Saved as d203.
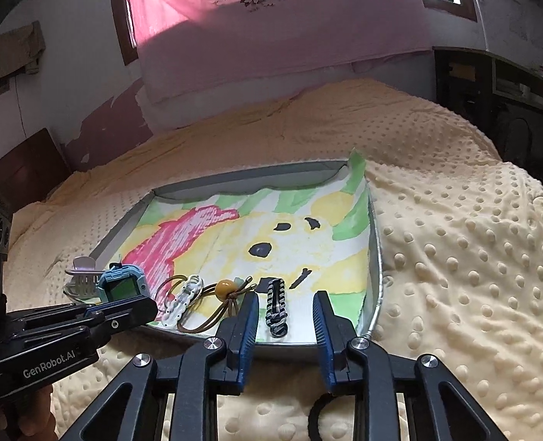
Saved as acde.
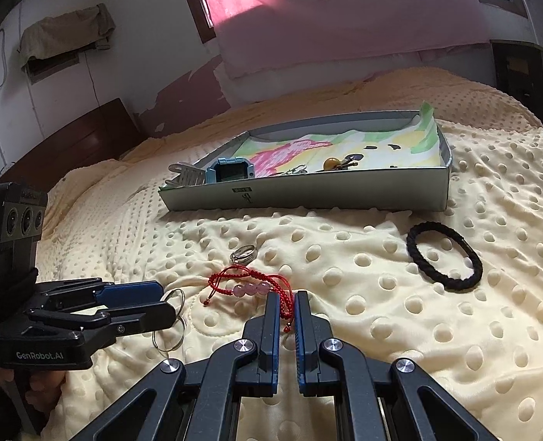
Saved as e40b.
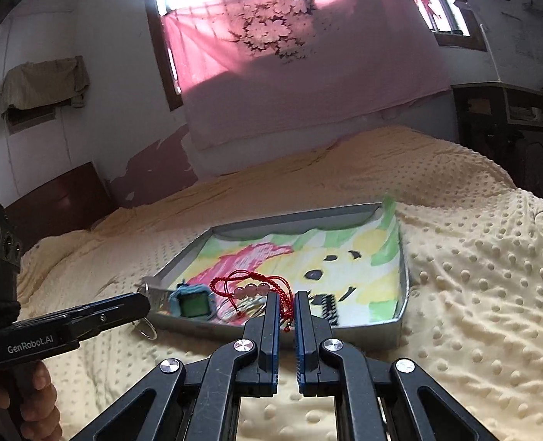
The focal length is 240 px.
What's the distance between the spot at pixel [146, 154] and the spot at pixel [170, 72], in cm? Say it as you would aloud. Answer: fifty-four centimetres
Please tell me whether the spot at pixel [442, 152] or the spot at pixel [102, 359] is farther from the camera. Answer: the spot at pixel [442, 152]
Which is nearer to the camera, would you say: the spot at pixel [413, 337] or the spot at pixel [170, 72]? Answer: the spot at pixel [413, 337]
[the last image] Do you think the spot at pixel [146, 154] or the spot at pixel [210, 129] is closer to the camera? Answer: the spot at pixel [210, 129]
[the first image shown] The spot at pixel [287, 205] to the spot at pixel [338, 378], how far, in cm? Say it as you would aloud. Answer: twenty-three centimetres
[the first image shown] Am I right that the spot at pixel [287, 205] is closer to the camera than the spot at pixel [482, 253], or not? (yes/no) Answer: no
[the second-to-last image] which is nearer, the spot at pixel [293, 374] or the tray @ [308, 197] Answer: the spot at pixel [293, 374]
